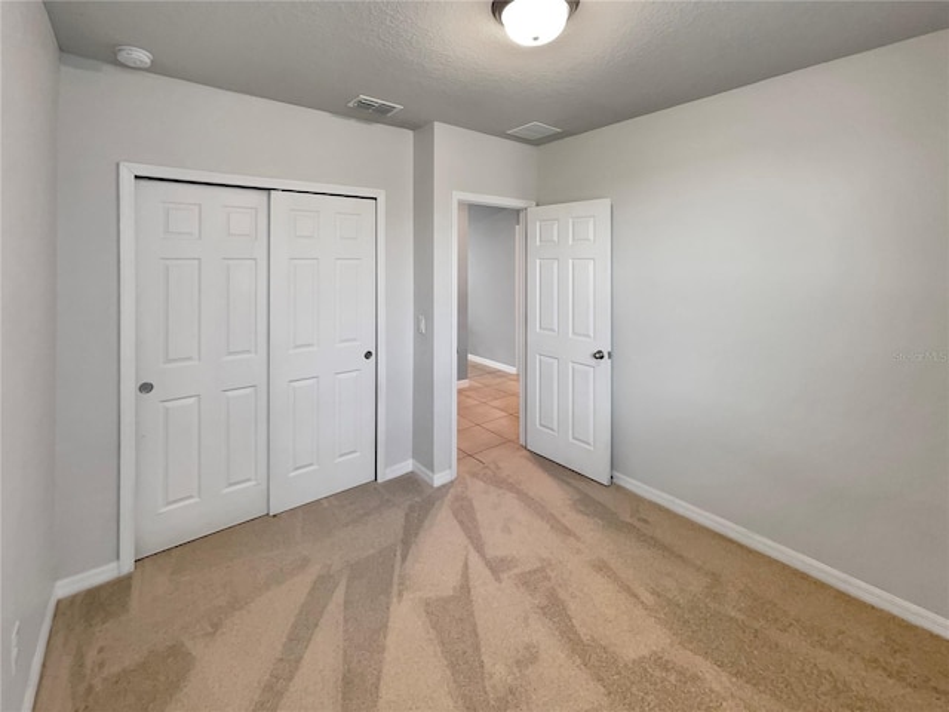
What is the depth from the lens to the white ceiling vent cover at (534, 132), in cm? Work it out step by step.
Opposite edges: (506, 132), (561, 130)
Physical span parallel to the image plane ~ 37.2 cm
Span in the image = sqrt((561 - 506)**2 + (132 - 130)**2) = 55 px
Focal length ~ 480 px
Distance from the camera = focal length * physical span / span in the image = 480 * 37.2 / 55 = 324.7 cm
